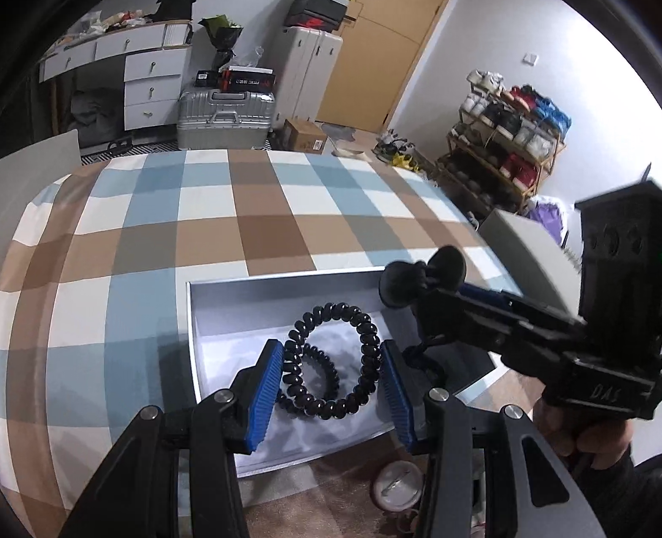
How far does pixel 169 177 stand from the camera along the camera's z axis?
0.885 ft

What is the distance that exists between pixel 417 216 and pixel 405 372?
33.9cm

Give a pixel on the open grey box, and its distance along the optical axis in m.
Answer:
[284, 279], 0.146 m

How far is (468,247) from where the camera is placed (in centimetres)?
38.3

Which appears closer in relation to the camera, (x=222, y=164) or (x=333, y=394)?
(x=333, y=394)

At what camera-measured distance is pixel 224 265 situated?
0.213 meters

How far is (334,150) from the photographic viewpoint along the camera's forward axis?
152.7 centimetres

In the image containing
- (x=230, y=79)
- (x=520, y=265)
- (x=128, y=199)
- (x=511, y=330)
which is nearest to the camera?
(x=511, y=330)

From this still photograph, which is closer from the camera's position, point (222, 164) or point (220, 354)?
point (220, 354)

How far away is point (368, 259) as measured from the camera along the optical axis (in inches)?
10.91

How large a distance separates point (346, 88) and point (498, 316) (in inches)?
88.69

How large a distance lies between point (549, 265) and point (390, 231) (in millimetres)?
354

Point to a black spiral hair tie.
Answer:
(364,336)

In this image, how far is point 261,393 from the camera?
0.263 feet

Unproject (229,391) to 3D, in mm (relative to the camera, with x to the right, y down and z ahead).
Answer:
(-35, 41, 76)

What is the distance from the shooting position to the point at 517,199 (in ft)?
3.776

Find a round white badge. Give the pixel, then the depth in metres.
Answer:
[395,486], 0.130 metres

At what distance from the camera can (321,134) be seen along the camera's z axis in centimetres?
125.0

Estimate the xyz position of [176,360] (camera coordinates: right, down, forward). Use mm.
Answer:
(-106, 62, 148)

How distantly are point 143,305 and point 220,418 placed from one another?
0.495 ft
